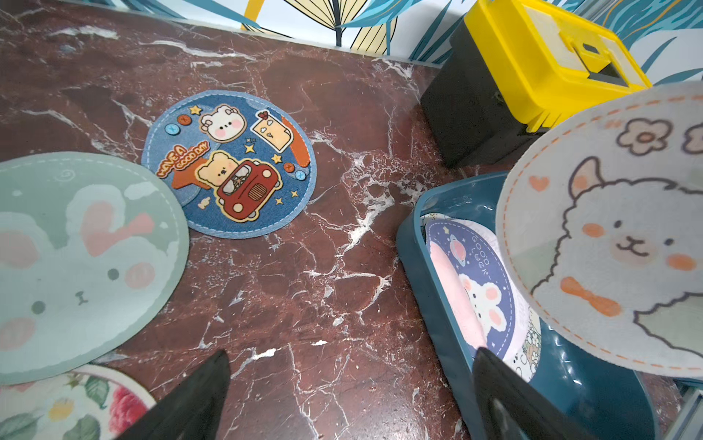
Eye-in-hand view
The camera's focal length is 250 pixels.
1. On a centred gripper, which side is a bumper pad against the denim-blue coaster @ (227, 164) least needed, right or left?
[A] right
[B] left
[A]
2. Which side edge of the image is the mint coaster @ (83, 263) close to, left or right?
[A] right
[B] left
[B]
